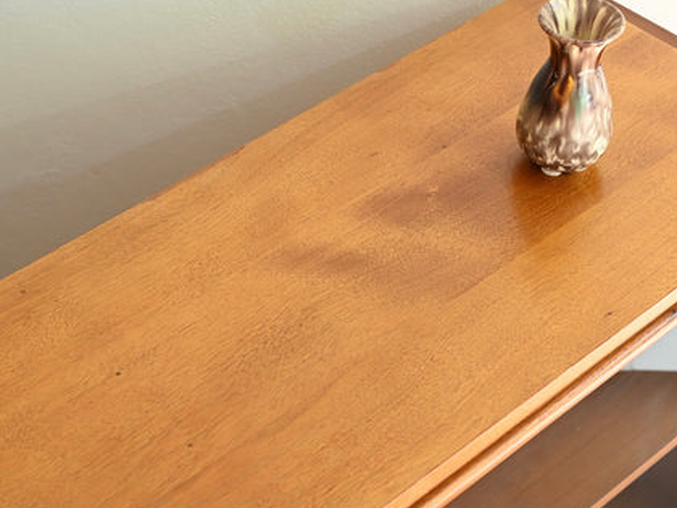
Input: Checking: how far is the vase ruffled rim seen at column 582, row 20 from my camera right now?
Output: 1.50 m
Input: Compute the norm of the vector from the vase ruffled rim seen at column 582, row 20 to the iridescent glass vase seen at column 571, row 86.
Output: 0.08 m
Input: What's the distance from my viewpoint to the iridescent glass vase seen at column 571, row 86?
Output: 1.45 m
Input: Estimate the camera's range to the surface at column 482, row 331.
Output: 1.40 m
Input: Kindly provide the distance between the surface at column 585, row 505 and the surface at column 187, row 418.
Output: 0.43 m
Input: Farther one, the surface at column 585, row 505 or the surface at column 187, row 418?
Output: the surface at column 585, row 505
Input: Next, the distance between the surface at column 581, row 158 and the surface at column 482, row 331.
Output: 0.18 m
